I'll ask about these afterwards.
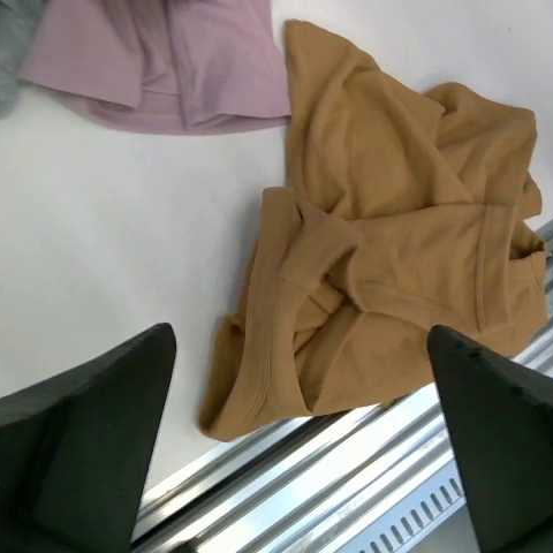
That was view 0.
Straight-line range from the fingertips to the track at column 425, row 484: 30.3 cm.
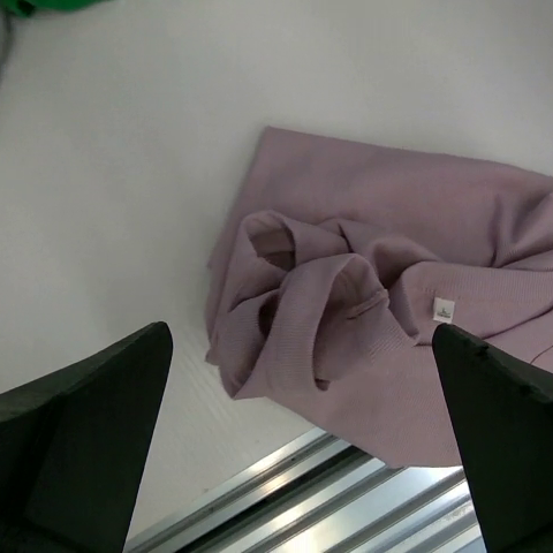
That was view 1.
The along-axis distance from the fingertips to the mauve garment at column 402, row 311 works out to 6.4 cm.
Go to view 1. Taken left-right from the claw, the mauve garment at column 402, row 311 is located 5.1 cm to the right.
